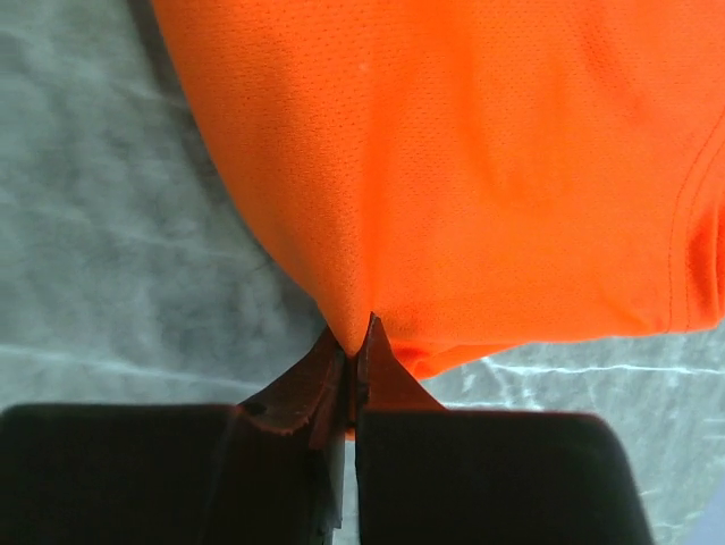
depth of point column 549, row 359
Around 20.9 cm.
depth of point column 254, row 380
Around 14.8 cm.
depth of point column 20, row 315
Around 11.2 cm.
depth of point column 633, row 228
Around 18.4 cm.
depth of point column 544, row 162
Around 14.8 cm.
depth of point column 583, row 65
Around 13.4 cm.
